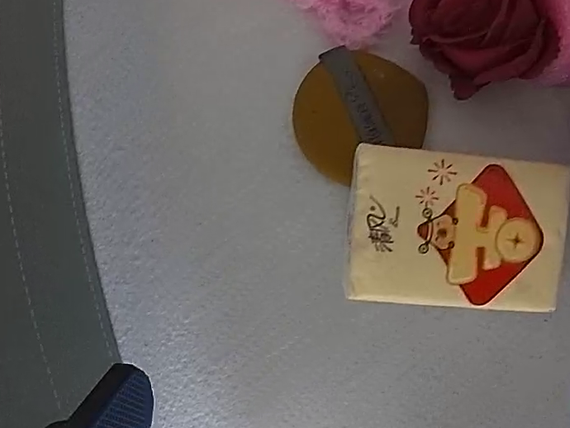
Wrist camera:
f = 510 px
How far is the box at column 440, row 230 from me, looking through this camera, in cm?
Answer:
It's 17.5 cm away.
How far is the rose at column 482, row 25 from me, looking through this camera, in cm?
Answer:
It's 16.4 cm away.
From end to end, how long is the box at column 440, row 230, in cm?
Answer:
7.8 cm.
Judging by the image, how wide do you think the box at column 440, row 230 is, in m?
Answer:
About 0.053 m, judging by the image.
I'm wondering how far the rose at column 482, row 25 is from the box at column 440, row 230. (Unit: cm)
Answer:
roughly 7.3 cm
